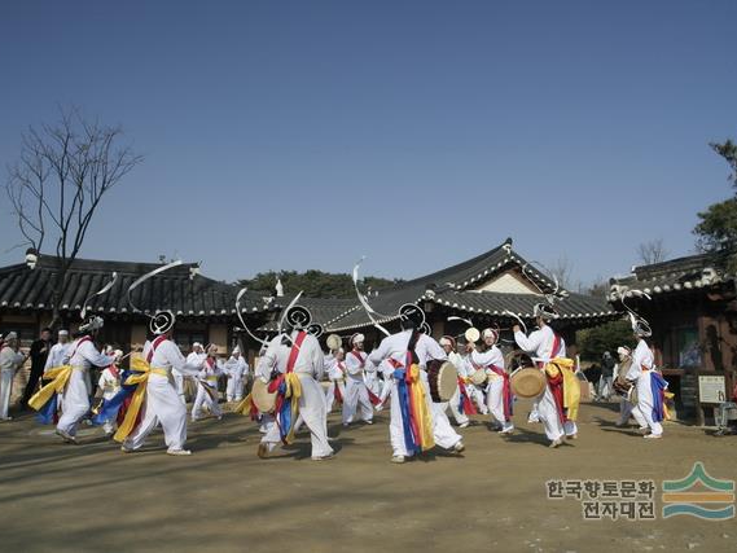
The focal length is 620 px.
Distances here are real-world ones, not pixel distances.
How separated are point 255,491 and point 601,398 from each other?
15870 mm

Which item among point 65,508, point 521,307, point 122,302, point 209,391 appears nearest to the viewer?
point 65,508

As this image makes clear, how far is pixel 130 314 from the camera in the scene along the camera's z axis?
16.4 metres

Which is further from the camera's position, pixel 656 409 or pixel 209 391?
pixel 209 391

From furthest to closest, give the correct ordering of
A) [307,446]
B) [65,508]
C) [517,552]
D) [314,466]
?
1. [307,446]
2. [314,466]
3. [65,508]
4. [517,552]

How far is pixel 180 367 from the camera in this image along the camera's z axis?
305 inches

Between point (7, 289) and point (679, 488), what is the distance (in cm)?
1577

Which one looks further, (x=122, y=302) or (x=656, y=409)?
(x=122, y=302)

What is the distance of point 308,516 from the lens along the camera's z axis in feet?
14.9

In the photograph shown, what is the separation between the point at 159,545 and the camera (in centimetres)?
376

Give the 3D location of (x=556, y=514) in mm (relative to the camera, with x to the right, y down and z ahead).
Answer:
(1348, 1714, 4525)

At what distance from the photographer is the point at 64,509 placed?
4556mm

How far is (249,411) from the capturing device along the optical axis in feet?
27.5

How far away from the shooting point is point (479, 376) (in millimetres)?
10215

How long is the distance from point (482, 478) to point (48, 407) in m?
6.67

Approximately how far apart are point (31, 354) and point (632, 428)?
12.1m

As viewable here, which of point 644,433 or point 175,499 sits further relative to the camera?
point 644,433

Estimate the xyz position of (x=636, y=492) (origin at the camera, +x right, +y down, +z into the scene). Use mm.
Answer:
(2173, 1756, 5125)

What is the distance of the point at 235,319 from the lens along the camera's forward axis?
57.6ft

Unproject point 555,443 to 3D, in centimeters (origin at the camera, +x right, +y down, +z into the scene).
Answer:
(239, 215, 809)

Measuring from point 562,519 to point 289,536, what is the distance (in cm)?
190

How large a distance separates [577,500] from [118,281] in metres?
16.3

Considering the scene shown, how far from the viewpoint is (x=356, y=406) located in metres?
12.0
